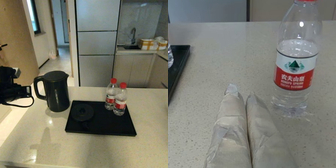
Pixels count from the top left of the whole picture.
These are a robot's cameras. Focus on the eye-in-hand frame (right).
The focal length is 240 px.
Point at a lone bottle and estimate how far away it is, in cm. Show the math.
Location: (296, 54)
Endpoints: (276, 46), (318, 52)
Span in pixels = √((318 − 276)² + (52 − 46)²) = 42 px
Real span ≈ 5.9 cm
Distance = focal length × real span ÷ span in pixels = 240 × 5.9 ÷ 42 = 33.7 cm
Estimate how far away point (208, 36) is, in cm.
67.4
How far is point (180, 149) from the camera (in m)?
0.377
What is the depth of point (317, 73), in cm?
51.5
